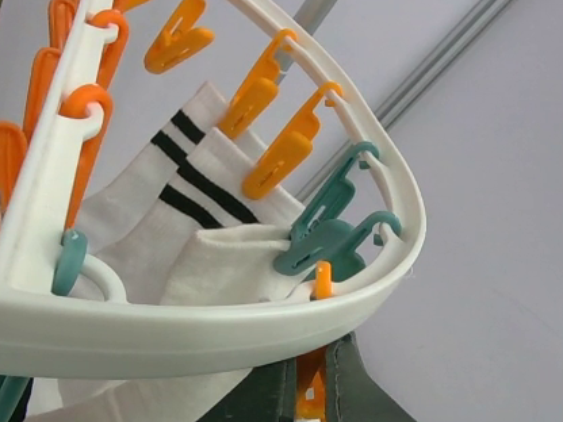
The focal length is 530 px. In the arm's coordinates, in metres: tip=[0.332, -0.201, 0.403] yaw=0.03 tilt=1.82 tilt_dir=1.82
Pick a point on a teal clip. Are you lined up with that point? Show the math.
Teal clip: pixel (72, 261)
Spot straight below the gripper: (312, 343)
Offset right in the picture ≈ -0.064 m
Offset up in the picture ≈ -0.022 m, ignoring height (the point only appears above the landing spot because of the viewpoint)
Picture right, in the arm's axes = (cos(yaw), sin(yaw)) = (cos(0.03), sin(0.03)) = (1.000, 0.030)
Picture up, in the arm's axes = (-sin(yaw), cos(yaw)) = (-0.030, 1.000)
Move = offset right × picture right + offset up × picture up = -0.064 × (1.000, 0.030) + (-0.022) × (-0.030, 1.000) = (-0.063, -0.024) m
Goal = tip + move = (0.332, -0.201) + (-0.063, -0.024) = (0.269, -0.225) m
Distance to move = √((-0.063)² + (-0.024)²) = 0.067 m
Lined up (within 0.02 m)? 0.067 ≥ 0.02, so no
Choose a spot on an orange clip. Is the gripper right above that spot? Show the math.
Orange clip: pixel (269, 179)
Spot straight below the gripper: (312, 343)
Offset right in the picture ≈ -0.013 m
Offset up in the picture ≈ 0.159 m
Picture right, in the arm's axes = (cos(yaw), sin(yaw)) = (cos(0.03), sin(0.03)) = (1.000, 0.030)
Picture up, in the arm's axes = (-sin(yaw), cos(yaw)) = (-0.030, 1.000)
Move = offset right × picture right + offset up × picture up = -0.013 × (1.000, 0.030) + 0.159 × (-0.030, 1.000) = (-0.018, 0.159) m
Goal = tip + move = (0.332, -0.201) + (-0.018, 0.159) = (0.314, -0.042) m
Distance to move = √((-0.018)² + 0.159²) = 0.160 m
Lined up (within 0.02 m)? 0.160 ≥ 0.02, so no
